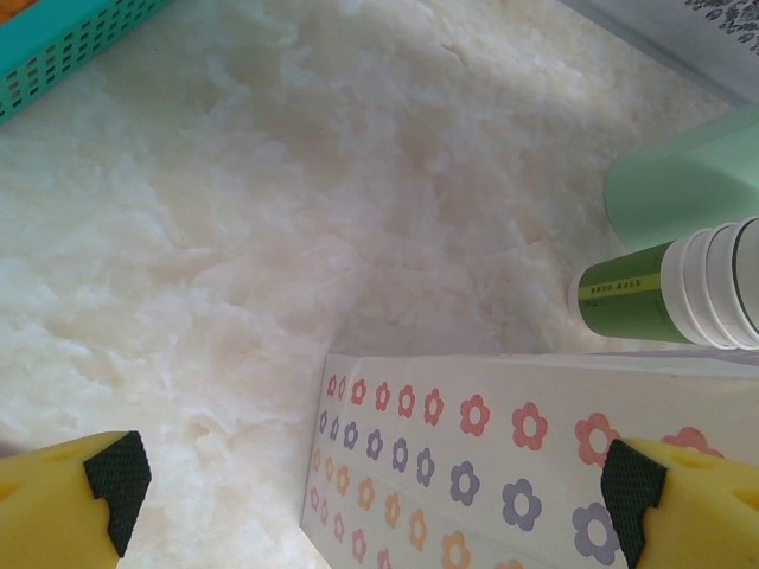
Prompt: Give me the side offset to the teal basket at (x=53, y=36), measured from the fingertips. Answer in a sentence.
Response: The sideways correction needed to align the end effector with the teal basket is 12.3 centimetres to the left.

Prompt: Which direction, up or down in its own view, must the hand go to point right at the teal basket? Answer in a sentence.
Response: Per the wrist feed, pointing the jaws at the teal basket needs a move up.

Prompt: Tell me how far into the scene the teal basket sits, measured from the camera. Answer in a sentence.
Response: From the lens, the teal basket is about 17.7 centimetres away.

